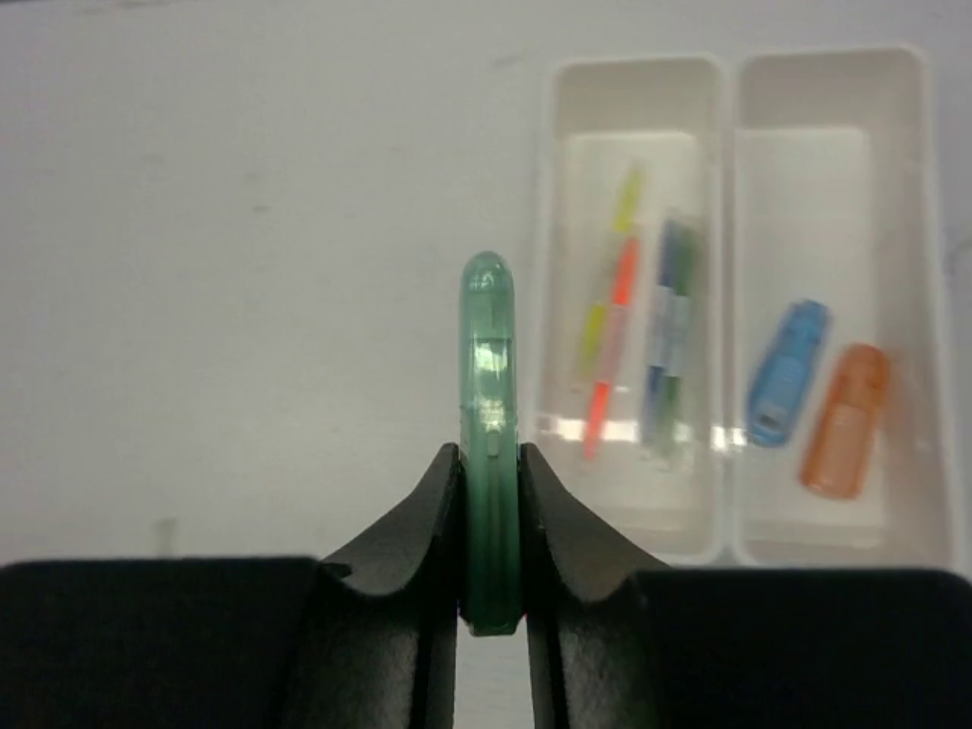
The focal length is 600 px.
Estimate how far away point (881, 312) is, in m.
0.327
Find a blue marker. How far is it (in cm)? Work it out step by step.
Pixel: (787, 372)
Edges: (758, 445), (812, 302)
Size in the image = sqrt((812 - 758)**2 + (445 - 302)**2) = 153 px
Physical size ~ 8.8 cm
Depth = focal length * physical size / size in the image = 600 * 8.8 / 153 = 34.5 cm
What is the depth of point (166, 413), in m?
0.406
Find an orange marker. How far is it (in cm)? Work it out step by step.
Pixel: (845, 418)
Edges: (826, 495), (867, 346)
Size in the image = sqrt((867 - 826)**2 + (495 - 346)**2) = 155 px
Physical size ~ 8.5 cm
Depth = focal length * physical size / size in the image = 600 * 8.5 / 155 = 32.9 cm
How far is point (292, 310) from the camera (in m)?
0.405
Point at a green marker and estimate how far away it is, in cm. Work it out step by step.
Pixel: (488, 350)
Edges: (460, 444), (517, 444)
Size in the image = 517 - 460 = 57 px
Physical size ~ 1.2 cm
Depth = focal length * physical size / size in the image = 600 * 1.2 / 57 = 12.6 cm
